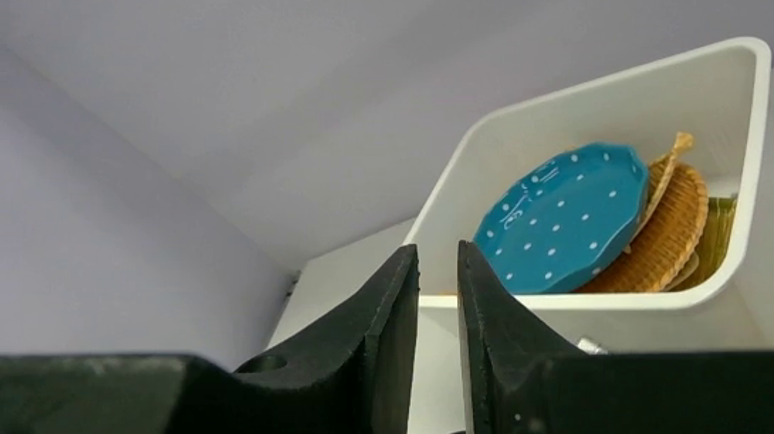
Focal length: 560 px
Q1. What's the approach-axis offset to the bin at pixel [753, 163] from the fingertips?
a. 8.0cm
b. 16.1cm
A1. b

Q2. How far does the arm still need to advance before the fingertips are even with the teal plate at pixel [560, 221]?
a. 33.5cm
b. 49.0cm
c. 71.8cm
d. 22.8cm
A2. d

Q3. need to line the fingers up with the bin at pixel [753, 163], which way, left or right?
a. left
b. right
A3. b

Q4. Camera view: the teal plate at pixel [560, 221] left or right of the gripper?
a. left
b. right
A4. b

